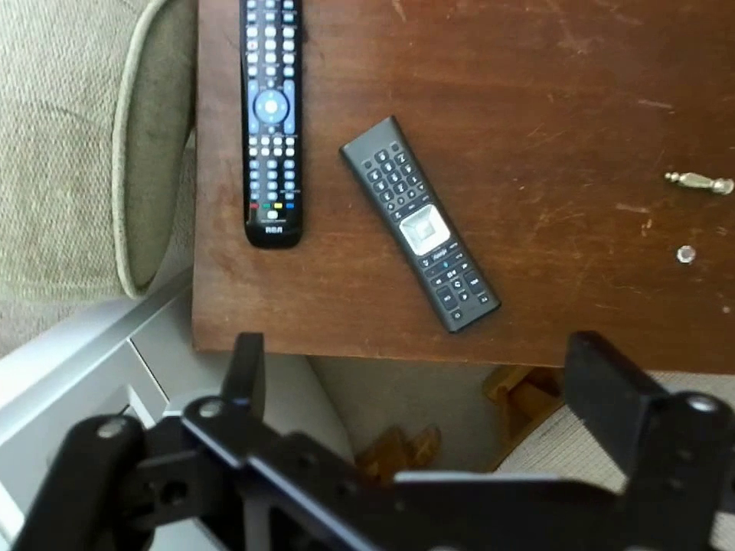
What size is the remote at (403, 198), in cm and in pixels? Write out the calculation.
Real size ≈ 18.1 cm
Edge pixels: (366, 132), (473, 320)
Size in pixels = √((473 − 366)² + (320 − 132)²) = 216 px
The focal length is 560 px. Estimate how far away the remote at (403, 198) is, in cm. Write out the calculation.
Distance = focal length × real size / size in pixels = 560 × 18.1 / 216 = 46.9 cm
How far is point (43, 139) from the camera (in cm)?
35.4
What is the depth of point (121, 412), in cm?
38.9
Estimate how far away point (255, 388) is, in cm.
12.8
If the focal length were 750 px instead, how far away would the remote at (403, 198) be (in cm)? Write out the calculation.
Distance = focal length × real size / size in pixels = 750 × 18.1 / 216 = 62.8 cm
